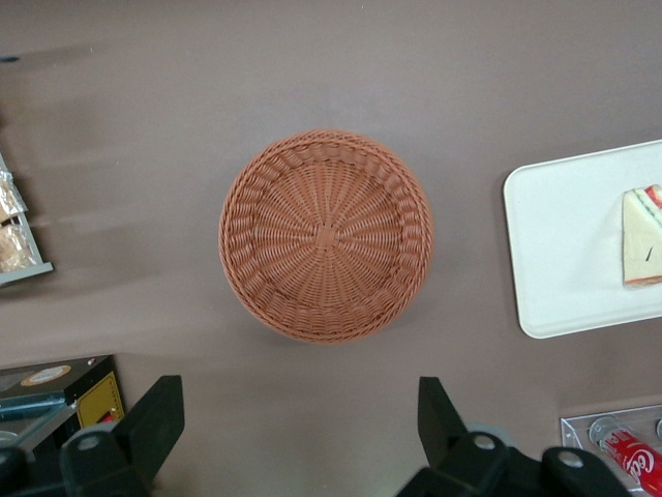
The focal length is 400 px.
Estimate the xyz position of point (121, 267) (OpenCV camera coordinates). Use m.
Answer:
(-0.326, 0.021, 0.613)

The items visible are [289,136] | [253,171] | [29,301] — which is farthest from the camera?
[29,301]

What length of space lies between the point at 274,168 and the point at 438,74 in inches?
10.57

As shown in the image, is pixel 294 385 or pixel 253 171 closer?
pixel 253 171

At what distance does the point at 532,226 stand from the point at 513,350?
0.198m

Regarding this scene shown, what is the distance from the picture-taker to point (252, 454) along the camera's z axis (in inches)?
26.05

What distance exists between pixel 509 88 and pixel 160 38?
0.500m

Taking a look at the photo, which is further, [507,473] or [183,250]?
[183,250]

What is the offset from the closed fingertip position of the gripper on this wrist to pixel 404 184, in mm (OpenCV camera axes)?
(107, -145, 373)

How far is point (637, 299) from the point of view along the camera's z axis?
618 millimetres

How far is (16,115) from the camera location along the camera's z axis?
22.80 inches

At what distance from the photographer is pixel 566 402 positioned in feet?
2.120

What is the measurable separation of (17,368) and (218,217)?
16.15 inches

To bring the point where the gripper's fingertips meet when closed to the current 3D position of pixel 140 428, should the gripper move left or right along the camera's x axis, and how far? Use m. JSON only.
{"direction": "left", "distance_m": 0.044}

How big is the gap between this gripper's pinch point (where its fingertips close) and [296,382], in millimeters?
505

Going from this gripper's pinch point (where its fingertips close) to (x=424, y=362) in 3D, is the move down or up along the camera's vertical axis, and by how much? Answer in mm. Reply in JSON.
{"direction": "down", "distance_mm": 121}

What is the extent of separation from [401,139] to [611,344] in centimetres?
46.3

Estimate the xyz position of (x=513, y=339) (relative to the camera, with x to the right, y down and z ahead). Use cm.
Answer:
(28.3, 13.4, 63.0)

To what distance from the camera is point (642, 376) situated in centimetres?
63.8

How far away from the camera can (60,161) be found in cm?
58.9

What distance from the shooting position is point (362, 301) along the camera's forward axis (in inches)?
23.52

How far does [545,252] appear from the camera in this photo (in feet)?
1.990

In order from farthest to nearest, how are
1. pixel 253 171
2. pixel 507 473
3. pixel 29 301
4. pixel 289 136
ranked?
pixel 29 301
pixel 289 136
pixel 253 171
pixel 507 473

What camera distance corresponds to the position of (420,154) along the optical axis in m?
0.586

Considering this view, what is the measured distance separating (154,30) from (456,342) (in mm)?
639

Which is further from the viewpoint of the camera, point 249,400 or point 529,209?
point 249,400

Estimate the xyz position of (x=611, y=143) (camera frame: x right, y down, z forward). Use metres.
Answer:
(0.407, -0.161, 0.583)
